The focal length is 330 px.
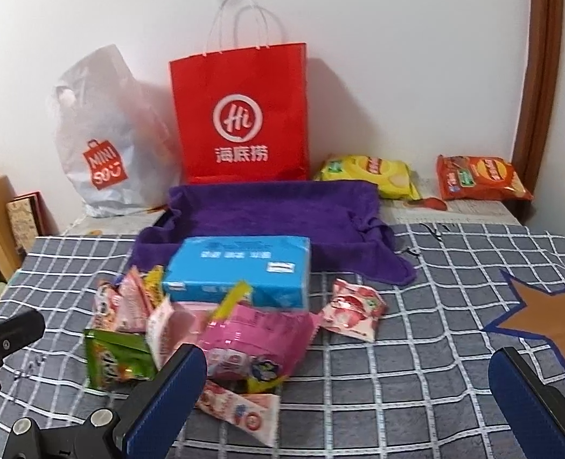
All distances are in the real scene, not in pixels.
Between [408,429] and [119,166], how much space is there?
0.602m

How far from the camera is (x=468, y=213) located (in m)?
0.522

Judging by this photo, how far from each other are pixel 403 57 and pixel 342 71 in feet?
0.401

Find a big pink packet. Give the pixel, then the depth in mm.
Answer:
(256,343), 255 mm

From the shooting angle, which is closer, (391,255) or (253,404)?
(253,404)

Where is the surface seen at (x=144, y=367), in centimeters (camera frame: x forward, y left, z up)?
(27.3, 13.5, -12.3)

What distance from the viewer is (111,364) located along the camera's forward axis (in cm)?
25.8

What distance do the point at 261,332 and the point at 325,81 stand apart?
1.668 feet

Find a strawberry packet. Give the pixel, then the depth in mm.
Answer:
(353, 308), 328 mm

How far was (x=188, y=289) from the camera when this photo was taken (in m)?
0.336

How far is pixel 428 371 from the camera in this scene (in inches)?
10.28

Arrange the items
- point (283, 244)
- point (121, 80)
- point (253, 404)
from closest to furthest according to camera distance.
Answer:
point (253, 404) → point (283, 244) → point (121, 80)

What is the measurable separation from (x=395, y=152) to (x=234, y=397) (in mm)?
579

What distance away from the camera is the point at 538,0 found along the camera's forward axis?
39.8 centimetres

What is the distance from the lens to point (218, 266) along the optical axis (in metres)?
0.344

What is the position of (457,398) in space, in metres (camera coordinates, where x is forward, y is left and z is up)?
(0.225, -0.142, -0.144)

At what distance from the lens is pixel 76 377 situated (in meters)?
0.283

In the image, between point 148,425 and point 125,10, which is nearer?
point 148,425

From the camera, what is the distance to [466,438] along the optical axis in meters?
0.191
